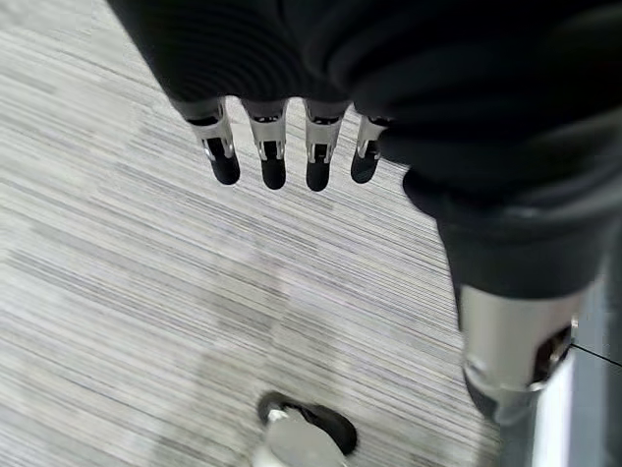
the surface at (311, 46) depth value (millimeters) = 61
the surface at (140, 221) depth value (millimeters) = 636
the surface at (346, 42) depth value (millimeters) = 55
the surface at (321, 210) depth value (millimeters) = 699
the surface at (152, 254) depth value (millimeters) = 615
